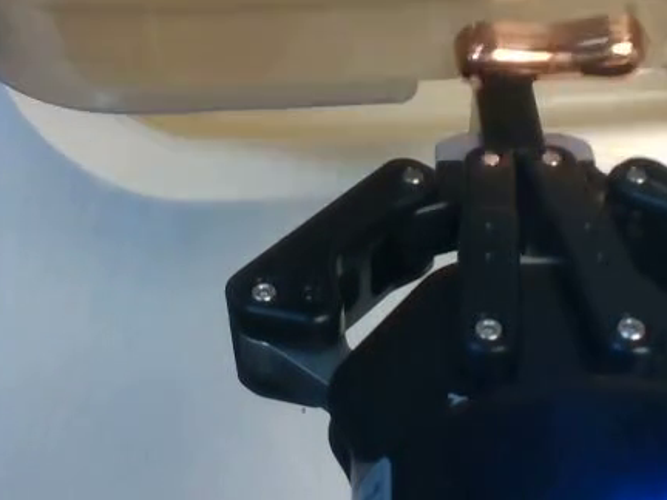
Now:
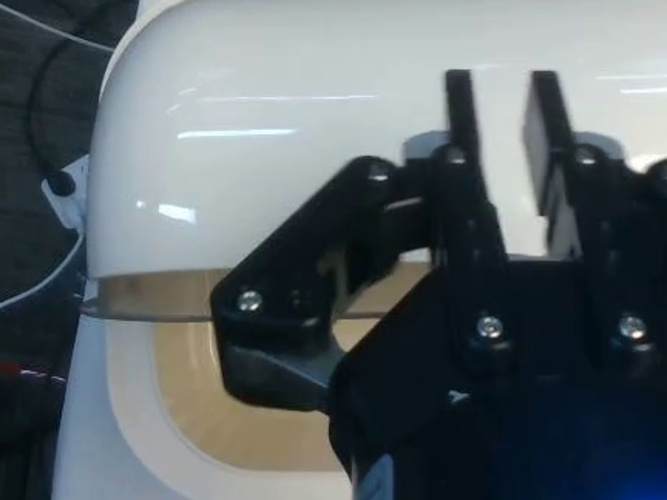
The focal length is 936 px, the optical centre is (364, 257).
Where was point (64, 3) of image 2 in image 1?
out of view
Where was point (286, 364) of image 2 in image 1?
moved
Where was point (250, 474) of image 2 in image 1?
[199, 167]
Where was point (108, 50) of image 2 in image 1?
out of view
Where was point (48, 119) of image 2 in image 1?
out of view
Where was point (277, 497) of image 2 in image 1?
[237, 197]
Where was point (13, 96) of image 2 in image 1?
out of view
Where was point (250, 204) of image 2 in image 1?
out of view
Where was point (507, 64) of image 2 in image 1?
out of view
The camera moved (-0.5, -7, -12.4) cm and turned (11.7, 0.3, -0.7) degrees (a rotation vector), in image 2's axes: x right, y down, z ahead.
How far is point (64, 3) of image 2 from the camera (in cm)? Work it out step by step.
Match in image 1: out of view, so can't triangulate
Depth by eye ≈ 144.4 cm
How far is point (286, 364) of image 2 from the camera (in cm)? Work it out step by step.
Match in image 1: it moved, so can't triangulate
Depth by eye ≈ 16.1 cm
